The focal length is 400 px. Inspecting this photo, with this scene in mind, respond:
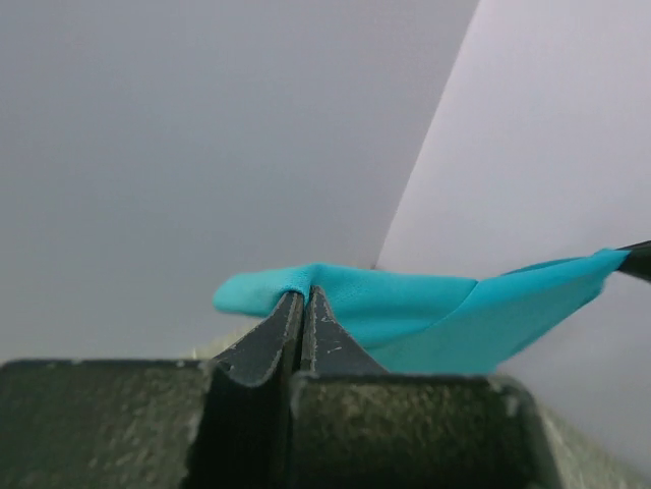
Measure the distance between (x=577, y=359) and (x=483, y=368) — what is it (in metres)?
0.567

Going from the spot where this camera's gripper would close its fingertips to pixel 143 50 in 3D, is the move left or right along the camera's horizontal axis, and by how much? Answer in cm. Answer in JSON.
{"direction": "left", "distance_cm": 16.1}

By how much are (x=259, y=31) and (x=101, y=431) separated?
0.478 m

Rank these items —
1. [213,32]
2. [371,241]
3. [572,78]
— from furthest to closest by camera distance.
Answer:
[371,241] → [572,78] → [213,32]

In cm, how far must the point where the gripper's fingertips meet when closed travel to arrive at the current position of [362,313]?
2.8

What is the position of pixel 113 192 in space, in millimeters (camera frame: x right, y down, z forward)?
(-228, -59, 427)

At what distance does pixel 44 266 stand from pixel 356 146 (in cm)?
47.8

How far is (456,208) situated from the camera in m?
0.821

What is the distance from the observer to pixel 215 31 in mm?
400

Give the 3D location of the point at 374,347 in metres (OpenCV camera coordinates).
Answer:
(0.023, 0.045, 0.180)

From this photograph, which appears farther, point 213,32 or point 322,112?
point 322,112

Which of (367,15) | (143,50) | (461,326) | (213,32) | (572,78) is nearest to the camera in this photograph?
(461,326)

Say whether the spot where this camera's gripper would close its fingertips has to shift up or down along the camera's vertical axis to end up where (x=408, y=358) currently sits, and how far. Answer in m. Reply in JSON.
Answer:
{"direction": "down", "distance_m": 0.040}

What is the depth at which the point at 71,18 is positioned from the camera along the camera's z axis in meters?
0.317

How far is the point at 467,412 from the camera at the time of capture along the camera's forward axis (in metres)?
0.031

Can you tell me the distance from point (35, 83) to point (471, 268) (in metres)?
0.767

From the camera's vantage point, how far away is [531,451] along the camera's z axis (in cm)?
3.0

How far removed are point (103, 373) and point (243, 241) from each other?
59.8cm

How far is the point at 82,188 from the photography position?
402 millimetres

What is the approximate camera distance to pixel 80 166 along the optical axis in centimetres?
38.8

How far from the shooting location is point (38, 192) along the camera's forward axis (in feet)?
1.227

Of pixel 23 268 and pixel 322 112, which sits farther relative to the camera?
pixel 322 112

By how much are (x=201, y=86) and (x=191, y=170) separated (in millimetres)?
102

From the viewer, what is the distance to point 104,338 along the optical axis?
21.27 inches

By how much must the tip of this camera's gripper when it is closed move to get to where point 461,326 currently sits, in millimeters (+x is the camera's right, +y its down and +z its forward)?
(81, 25, 67)

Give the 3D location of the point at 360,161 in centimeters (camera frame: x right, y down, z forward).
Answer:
(6.5, -15.3, 71.2)

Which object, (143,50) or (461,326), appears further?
(143,50)
